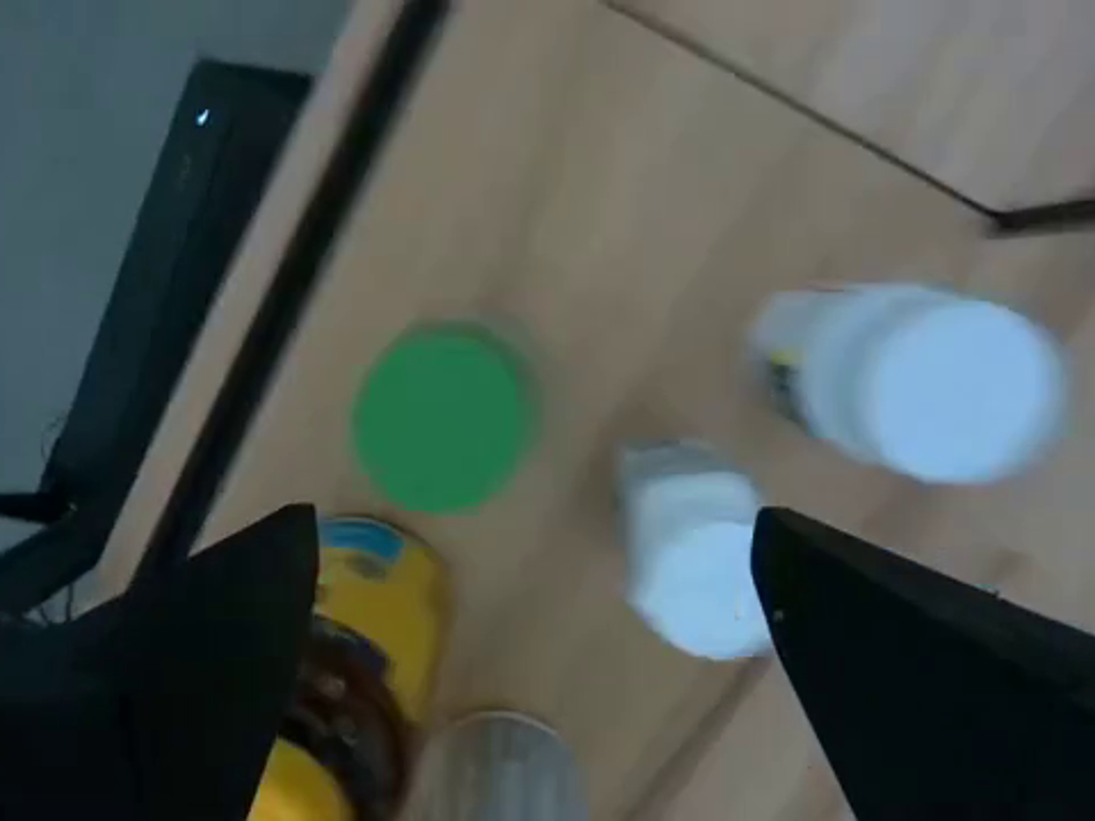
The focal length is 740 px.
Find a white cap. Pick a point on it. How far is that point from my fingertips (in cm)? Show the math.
Where the fingertips would meet: pixel (552, 549), depth ≈ 11.0 cm
White cap: pixel (963, 384), depth ≈ 16.4 cm
Forward = object depth − fingertip depth = 16.4 − 11.0 = 5.4 cm
Right of the fingertips ≈ 9.7 cm
Down from the fingertips ≈ -2.7 cm
Straight-line distance = √(forward² + right² + down²) = √(5.4² + 9.7² + (-2.7)²) = 11.4 cm
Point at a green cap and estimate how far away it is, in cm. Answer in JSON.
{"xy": [450, 372], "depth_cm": 22.5}
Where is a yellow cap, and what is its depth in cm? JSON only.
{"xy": [299, 778], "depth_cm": 16.3}
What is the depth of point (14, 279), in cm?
114.1
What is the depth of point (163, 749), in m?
0.063
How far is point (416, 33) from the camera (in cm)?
26.5
